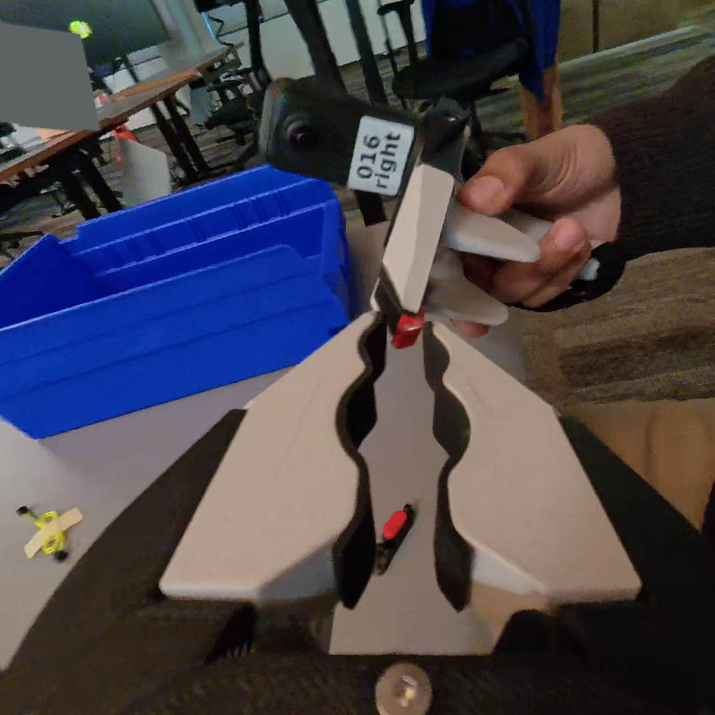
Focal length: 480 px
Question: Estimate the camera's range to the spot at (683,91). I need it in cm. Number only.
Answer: 24.8

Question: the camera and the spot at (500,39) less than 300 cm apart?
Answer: Yes.

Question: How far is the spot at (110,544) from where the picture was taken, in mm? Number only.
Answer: 74

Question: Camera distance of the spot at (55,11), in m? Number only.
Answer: 5.033

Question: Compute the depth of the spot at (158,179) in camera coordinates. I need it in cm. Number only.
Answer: 304.2

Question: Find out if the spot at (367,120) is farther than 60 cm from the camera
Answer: No.

